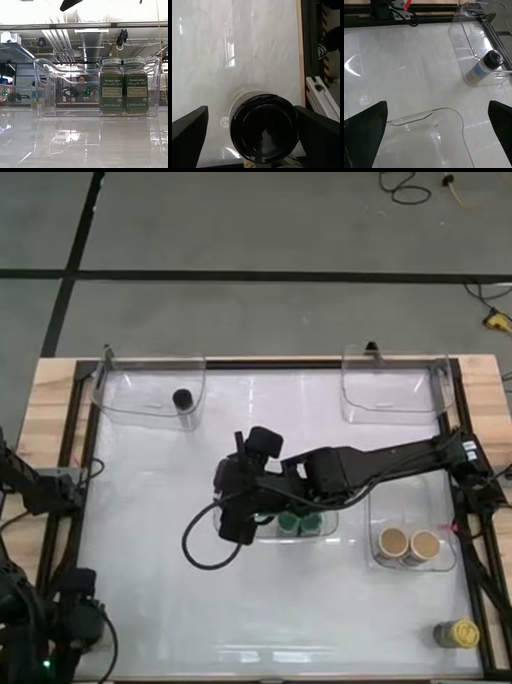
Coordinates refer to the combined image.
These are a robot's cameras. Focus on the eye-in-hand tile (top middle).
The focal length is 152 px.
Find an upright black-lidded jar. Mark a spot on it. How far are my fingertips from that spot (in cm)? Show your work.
Where the fingertips would meet: at (251, 112), depth ≈ 11.0 cm
Upright black-lidded jar: at (264, 128), depth ≈ 9.5 cm
Ahead = object depth - fingertip depth = 9.5 - 11.0 = -1.5 cm
Right of the fingertips ≈ 0.7 cm
Down from the fingertips ≈ 0.8 cm
Distance = √(ahead² + right² + down²) = √((-1.5)² + 0.7² + 0.8²) = 1.8 cm
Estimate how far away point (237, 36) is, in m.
0.19
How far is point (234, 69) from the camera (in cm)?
19.6
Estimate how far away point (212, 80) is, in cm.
19.4
